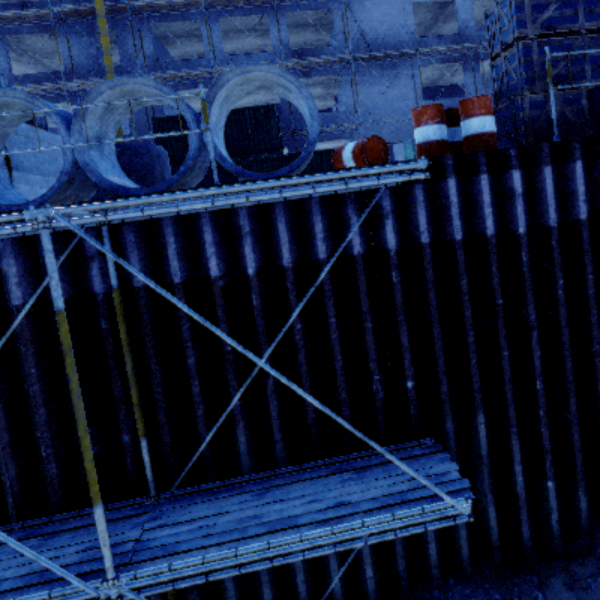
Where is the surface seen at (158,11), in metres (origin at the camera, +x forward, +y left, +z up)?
(27.79, 8.20, 17.04)

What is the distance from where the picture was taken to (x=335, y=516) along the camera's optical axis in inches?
236

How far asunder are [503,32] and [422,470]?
23.8 ft

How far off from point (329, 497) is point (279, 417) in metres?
1.32

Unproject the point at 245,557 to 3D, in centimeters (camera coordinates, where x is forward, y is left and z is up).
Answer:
(574, 53, -276)

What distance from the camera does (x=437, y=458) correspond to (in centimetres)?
677

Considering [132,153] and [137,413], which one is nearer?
[137,413]

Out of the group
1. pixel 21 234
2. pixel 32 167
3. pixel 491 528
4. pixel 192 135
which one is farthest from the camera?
pixel 32 167

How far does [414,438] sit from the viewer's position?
7258mm

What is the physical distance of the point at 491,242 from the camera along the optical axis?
6732 millimetres

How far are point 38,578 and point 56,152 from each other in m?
10.5

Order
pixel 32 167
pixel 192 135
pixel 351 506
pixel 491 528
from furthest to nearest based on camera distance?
1. pixel 32 167
2. pixel 491 528
3. pixel 192 135
4. pixel 351 506

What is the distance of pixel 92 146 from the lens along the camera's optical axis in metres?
7.38

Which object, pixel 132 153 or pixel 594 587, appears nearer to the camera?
pixel 594 587

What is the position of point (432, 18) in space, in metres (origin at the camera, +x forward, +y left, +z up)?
(31.84, -9.66, 20.51)

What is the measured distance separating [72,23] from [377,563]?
3202cm

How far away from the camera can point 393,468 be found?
669 cm

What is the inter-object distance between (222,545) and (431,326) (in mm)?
3778

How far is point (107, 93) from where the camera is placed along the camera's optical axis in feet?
23.0

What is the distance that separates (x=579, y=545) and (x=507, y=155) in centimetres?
615

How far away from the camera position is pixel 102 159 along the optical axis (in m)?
7.65

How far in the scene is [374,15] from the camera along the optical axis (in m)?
27.9
